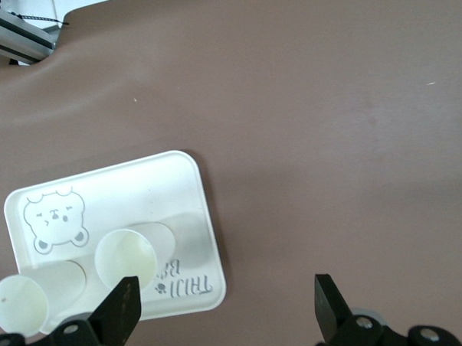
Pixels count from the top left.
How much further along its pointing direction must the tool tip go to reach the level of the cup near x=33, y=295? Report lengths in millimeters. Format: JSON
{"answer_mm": 188}
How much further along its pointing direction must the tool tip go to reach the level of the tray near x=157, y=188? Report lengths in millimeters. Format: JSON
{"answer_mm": 251}
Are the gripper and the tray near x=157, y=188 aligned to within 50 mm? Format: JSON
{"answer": false}
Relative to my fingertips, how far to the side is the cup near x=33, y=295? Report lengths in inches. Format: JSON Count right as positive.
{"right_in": -9.9}
